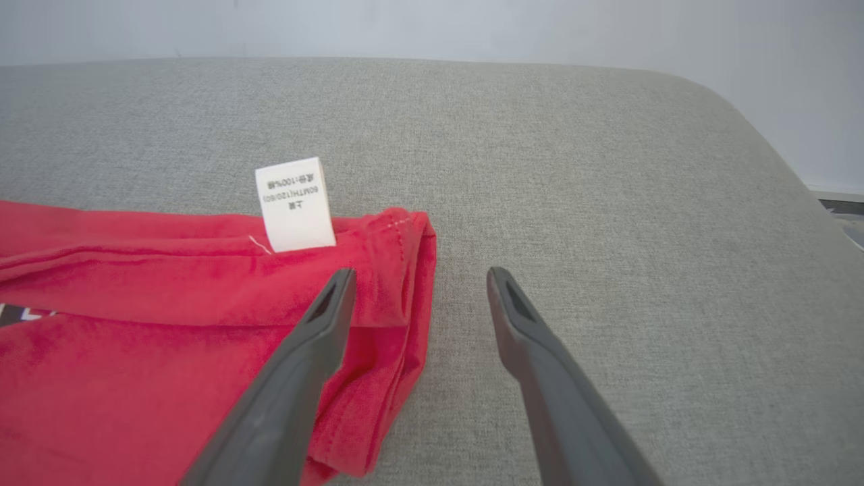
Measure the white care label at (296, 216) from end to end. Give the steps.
True size ~ 3.3 cm
Edges: (286, 163), (302, 248)
Apparent size = sqrt((302 - 286)**2 + (248 - 163)**2) = 86 px
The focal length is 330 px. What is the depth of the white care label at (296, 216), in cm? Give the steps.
Depth = focal length * true size / apparent size = 330 * 3.3 / 86 = 12.7 cm
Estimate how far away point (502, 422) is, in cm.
13.1
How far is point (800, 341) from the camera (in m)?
0.157
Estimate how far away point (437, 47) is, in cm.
46.4
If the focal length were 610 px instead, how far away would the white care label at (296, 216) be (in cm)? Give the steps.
Depth = focal length * true size / apparent size = 610 * 3.3 / 86 = 23.4 cm
